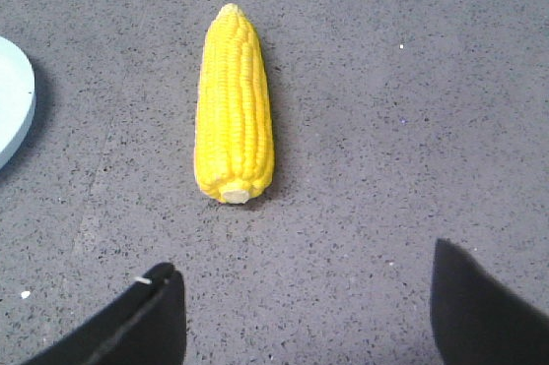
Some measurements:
Operator: How far does the corn sit to either side of the jaws in millimetres? Roughly is fine.
Robot: 48 millimeters to the left
Operator: What is the depth gap between the gripper fingertips and the corn, along the approach direction only in millimetres? Roughly is fine.
Robot: approximately 198 millimeters
Operator: Along the approach vector, what's the offset from the TCP to the plate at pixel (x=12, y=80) in millimetres? Roughly is fine.
Robot: approximately 285 millimeters
Operator: How far should you strafe to line up with the plate in millimetres? Roughly is fine.
Robot: 233 millimeters to the left
